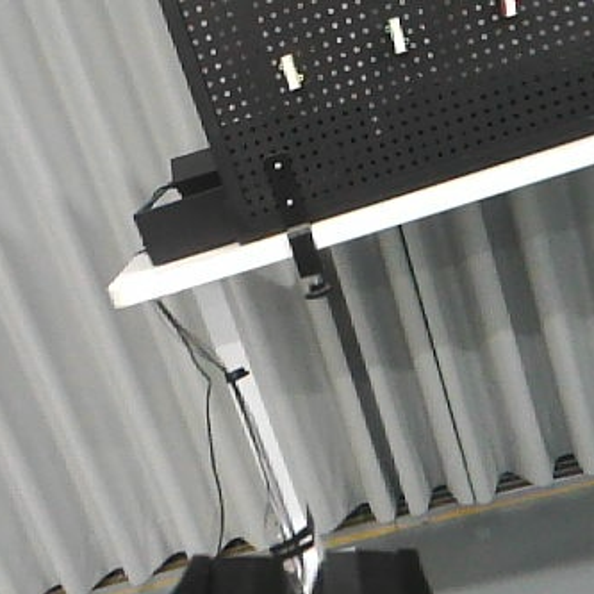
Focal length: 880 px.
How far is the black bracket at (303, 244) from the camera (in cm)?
105.8
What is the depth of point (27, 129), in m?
1.751
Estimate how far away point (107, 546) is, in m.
2.086
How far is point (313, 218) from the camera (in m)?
1.085
